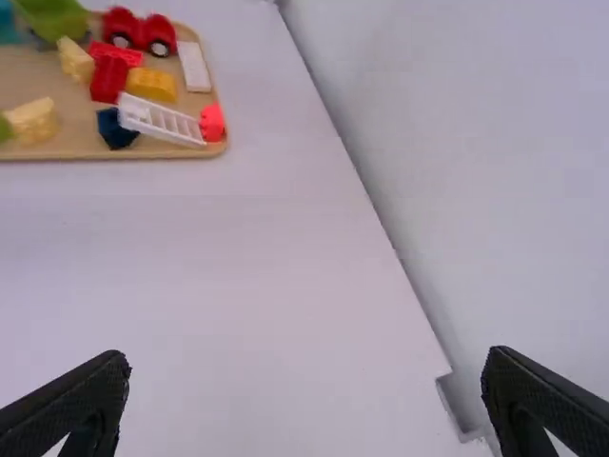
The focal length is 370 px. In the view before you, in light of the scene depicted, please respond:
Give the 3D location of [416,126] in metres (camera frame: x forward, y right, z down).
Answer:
(0.463, 0.138, -0.133)

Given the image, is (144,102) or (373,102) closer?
(144,102)

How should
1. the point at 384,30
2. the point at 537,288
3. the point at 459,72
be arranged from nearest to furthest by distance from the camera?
the point at 537,288, the point at 459,72, the point at 384,30

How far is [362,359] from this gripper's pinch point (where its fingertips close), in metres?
0.314

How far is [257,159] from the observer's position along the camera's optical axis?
0.489 m

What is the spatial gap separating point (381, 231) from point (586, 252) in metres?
0.232

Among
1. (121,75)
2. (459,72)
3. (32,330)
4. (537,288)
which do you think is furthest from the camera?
(121,75)

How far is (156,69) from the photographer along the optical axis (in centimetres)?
51.2

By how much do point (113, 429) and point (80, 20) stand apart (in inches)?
21.29

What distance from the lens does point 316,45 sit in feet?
2.145

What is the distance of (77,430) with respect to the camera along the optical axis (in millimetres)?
82

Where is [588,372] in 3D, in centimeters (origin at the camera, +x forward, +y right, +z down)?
(31.2, 23.9, 11.8)

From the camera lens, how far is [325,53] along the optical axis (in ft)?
2.062

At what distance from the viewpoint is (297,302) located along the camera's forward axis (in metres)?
0.398

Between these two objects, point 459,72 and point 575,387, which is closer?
point 575,387

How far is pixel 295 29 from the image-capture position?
28.19 inches

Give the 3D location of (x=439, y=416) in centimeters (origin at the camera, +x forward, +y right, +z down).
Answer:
(38.4, 13.8, 19.0)

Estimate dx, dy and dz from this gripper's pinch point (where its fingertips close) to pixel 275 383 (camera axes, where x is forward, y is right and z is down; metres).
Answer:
(0.251, -0.029, 0.105)

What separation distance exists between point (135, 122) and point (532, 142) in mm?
395

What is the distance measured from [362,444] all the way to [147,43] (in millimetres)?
556

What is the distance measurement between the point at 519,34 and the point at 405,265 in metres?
0.284

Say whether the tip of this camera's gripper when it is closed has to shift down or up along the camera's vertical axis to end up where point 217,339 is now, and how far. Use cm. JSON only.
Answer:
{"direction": "down", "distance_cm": 6.5}

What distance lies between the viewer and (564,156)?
0.314m

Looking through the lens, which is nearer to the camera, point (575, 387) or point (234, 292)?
point (575, 387)

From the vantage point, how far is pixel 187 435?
0.301 meters

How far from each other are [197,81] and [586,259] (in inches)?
19.33

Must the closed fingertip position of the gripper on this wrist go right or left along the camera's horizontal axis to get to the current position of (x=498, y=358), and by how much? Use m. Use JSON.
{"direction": "right", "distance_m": 0.045}
